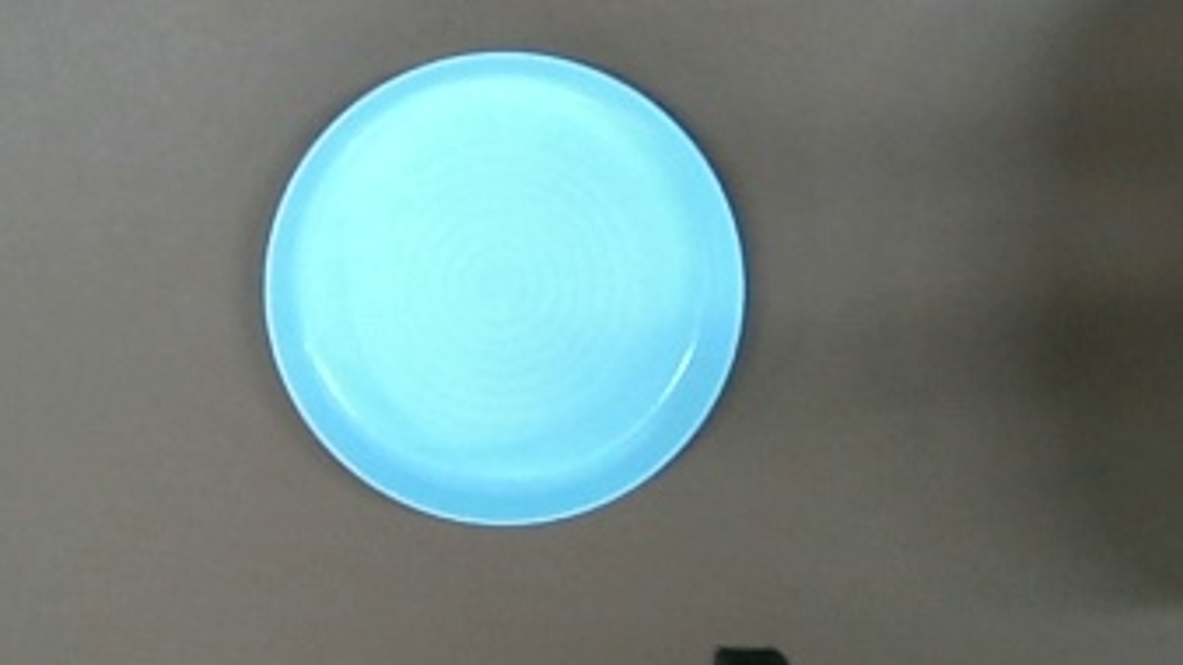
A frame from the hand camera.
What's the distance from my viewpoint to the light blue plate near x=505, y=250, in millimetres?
538 mm
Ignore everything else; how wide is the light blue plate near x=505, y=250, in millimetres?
185 mm
